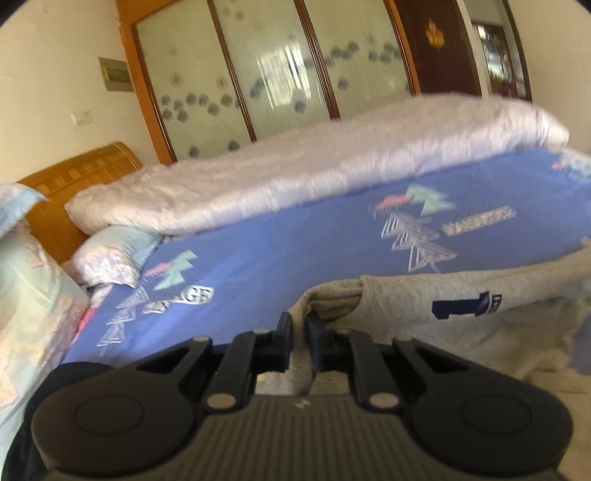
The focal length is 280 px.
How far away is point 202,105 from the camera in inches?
68.03

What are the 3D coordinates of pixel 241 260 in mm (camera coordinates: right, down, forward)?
(-120, 13, 534)

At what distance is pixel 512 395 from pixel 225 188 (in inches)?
33.43

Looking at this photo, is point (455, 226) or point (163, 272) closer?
point (455, 226)

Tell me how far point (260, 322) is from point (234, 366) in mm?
305

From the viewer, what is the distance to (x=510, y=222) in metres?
0.384

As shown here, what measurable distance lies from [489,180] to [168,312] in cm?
75.1

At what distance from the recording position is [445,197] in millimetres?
529

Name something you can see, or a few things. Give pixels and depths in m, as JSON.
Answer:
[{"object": "blue bedsheet", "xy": [295, 241], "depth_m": 0.539}, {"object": "wooden headboard", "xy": [78, 174], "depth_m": 0.887}, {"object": "rolled lilac quilt", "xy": [314, 174], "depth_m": 0.693}]

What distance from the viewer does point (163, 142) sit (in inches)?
69.98

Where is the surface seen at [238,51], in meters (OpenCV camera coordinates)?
(-0.470, -1.467, 1.562)

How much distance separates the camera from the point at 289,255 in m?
0.501

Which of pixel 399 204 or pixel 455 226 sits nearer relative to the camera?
pixel 455 226

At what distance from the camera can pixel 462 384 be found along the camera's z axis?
59 mm

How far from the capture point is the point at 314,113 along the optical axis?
1.841 meters

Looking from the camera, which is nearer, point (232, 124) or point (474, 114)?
point (474, 114)

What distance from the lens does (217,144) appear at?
74.22 inches

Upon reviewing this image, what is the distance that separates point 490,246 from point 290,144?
91.8 centimetres
